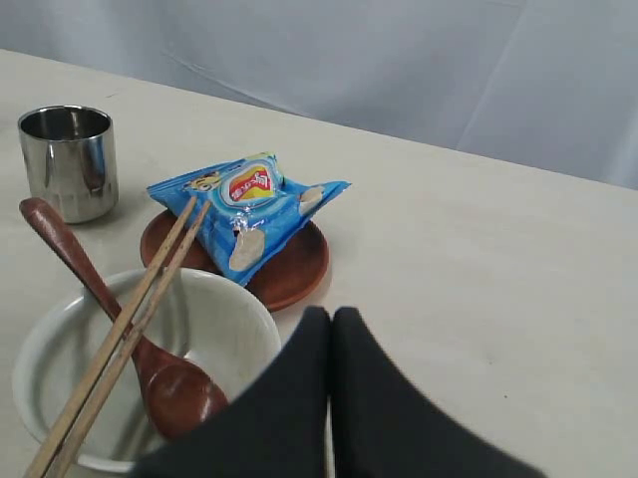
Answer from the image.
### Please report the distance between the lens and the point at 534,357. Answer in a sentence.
From the viewpoint of this photo, the point at 534,357 is 15.0 inches away.

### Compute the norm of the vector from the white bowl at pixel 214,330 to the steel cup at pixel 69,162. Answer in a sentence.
Between the white bowl at pixel 214,330 and the steel cup at pixel 69,162, the distance is 7.2 inches.

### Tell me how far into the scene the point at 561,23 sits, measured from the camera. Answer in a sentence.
The image puts the point at 561,23 at a depth of 29.7 inches.

